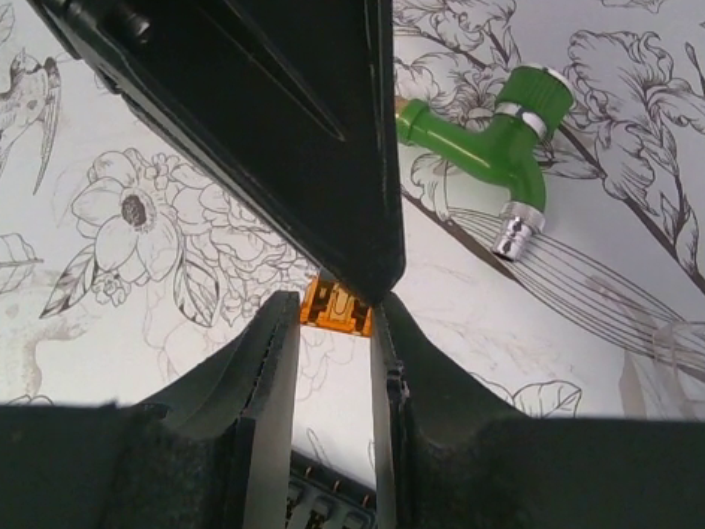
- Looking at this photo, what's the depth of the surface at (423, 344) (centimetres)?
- 10.8 centimetres
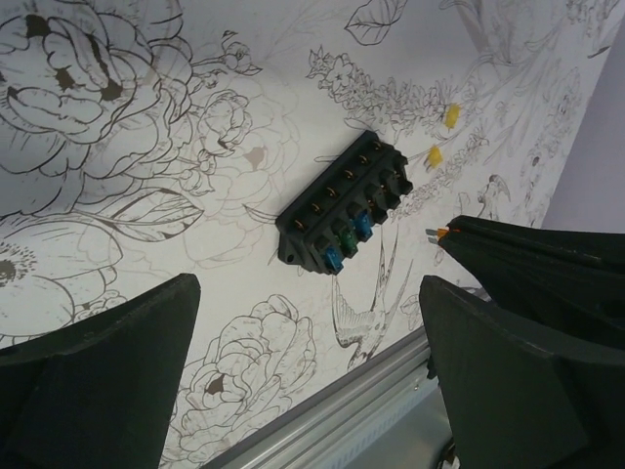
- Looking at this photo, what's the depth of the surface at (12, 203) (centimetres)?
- 14.0 centimetres
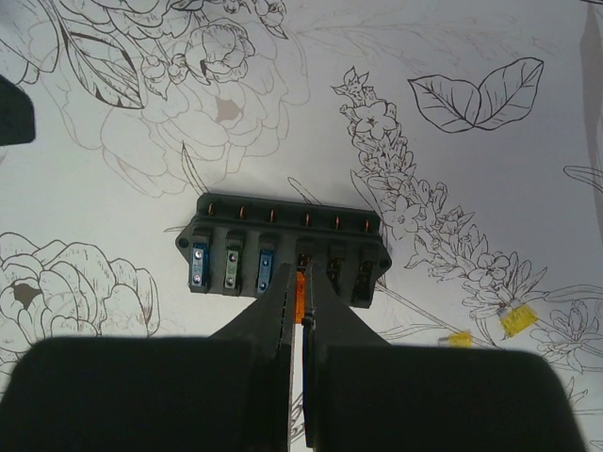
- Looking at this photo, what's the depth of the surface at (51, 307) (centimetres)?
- 21.0 centimetres
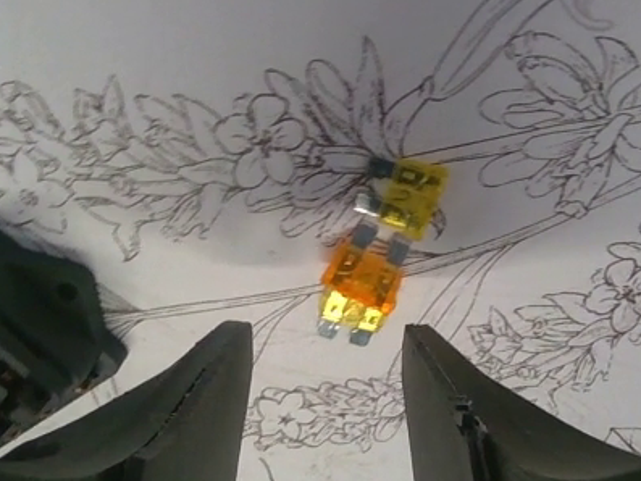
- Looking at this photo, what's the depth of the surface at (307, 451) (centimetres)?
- 19.5 centimetres
